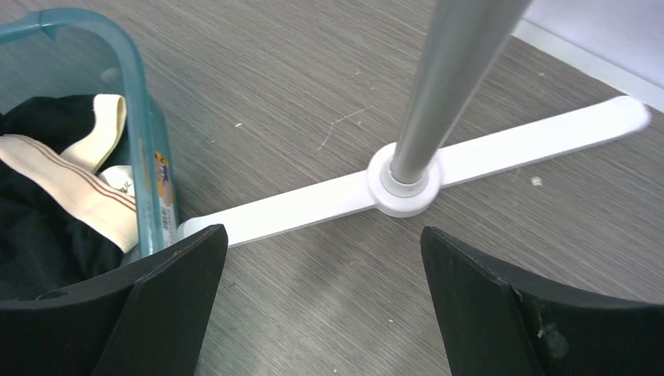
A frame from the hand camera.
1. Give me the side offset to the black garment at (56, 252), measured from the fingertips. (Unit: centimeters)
18.5 cm to the left
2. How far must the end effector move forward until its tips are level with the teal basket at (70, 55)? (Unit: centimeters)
18.9 cm
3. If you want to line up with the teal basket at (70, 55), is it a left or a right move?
left
